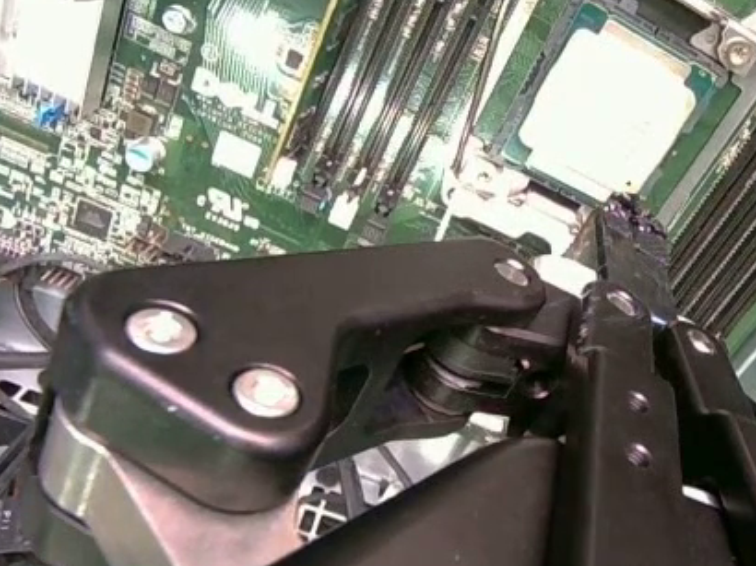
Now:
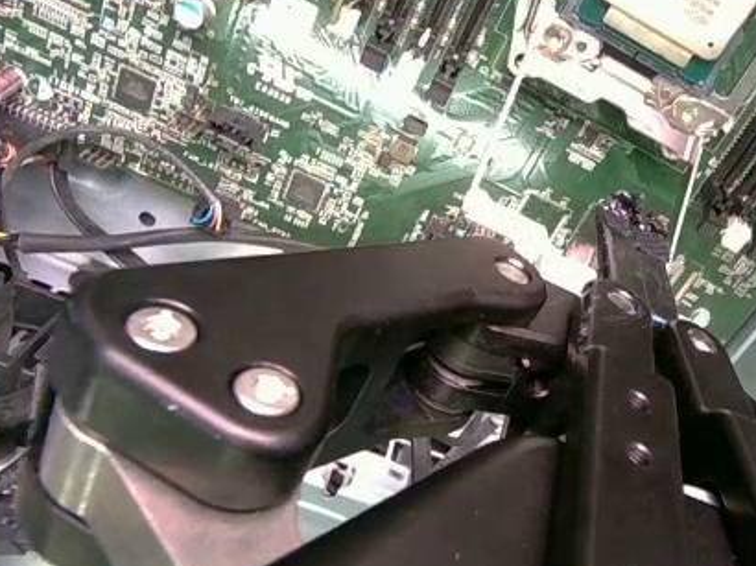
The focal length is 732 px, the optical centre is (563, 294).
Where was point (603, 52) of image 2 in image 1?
[529, 188]
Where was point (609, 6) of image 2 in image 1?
[531, 151]
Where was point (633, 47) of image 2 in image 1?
[556, 183]
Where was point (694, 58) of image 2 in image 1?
[614, 193]
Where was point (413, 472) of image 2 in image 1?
out of view
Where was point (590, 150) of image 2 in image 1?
hidden
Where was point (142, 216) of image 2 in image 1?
hidden
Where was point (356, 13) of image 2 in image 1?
[292, 163]
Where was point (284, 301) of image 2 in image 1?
on the gripper
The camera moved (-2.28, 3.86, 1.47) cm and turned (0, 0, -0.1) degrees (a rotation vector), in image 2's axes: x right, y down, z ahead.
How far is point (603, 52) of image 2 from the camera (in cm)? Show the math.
Same point in image 1: (529, 188)
Lens distortion: small
With the camera's turn undone = (529, 188) rotated by (0, 0, 0.1) degrees = (529, 188)
Parallax in y = 188 - 52 = 136 px
Pixels from centre = 188 - 294 = -106 px
Depth = (focal length * move down - pixels from centre * move ahead) / parallax = (732 * 3.86 - (-106) * 1.47) / 136 = (2825.52 - (-155.82)) / 136 = 2981.34 / 136 = 21.9 cm
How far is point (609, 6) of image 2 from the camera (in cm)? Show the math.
Same point in image 1: (531, 151)
Lens distortion: small
With the camera's turn undone = (531, 151) rotated by (0, 0, 0.1) degrees = (531, 151)
Parallax in y = 151 - 6 = 145 px
Pixels from centre = 151 - 294 = -143 px
Depth = (focal length * move down - pixels from centre * move ahead) / parallax = (732 * 3.86 - (-143) * 1.47) / 145 = (2825.52 - (-210.21)) / 145 = 3035.73 / 145 = 20.9 cm
